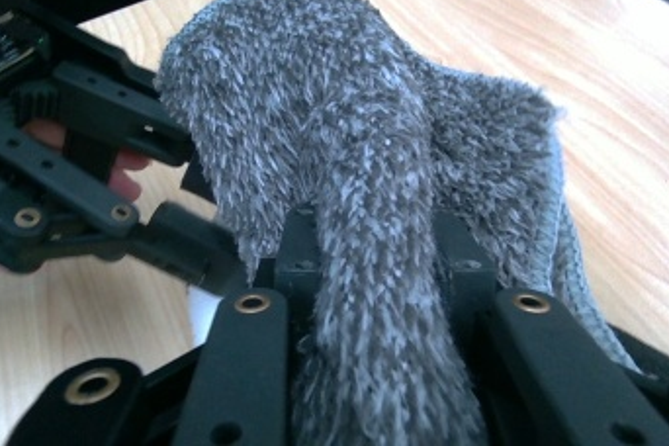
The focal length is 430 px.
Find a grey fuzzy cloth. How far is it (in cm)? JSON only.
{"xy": [339, 126], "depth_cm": 9.5}
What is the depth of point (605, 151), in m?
0.260
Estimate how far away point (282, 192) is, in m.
0.103
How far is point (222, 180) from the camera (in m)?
0.107
